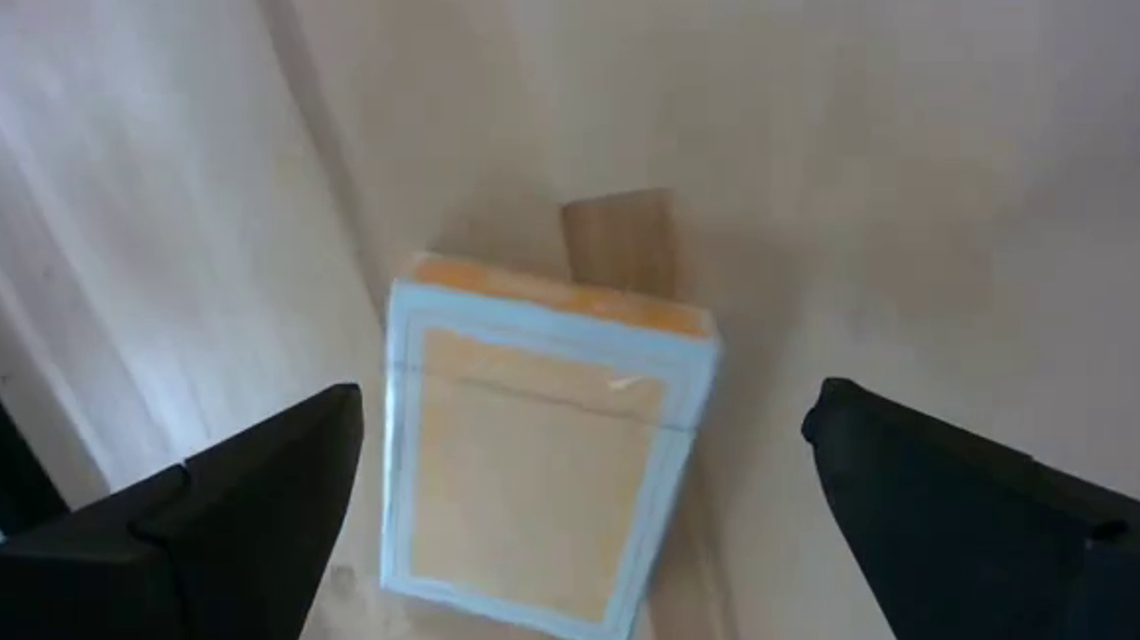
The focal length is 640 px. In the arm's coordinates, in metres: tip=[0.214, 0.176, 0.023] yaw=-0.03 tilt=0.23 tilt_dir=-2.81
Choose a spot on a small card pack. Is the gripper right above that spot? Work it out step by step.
Small card pack: pixel (546, 451)
Going straight down, the gripper lands at: (596, 356)
Gap right in the picture: about -0.010 m
Gap up in the picture: about -0.025 m
Picture right, in the arm's axes = (cos(yaw), sin(yaw)) = (cos(-0.03), sin(-0.03)) = (1.000, -0.030)
Picture up, in the arm's axes = (-sin(yaw), cos(yaw)) = (0.030, 1.000)
Move = gap right * picture right + gap up * picture up = -0.010 * (1.000, -0.030) + (-0.025) * (0.030, 1.000) = (-0.011, -0.025) m
Target = tip + move = (0.214, 0.176) + (-0.011, -0.025) = (0.203, 0.151) m
Distance to move = sqrt((-0.011)^2 + (-0.025)^2) = 0.027 m
Lined up (within 0.02 m)? 0.027 >= 0.02, so no
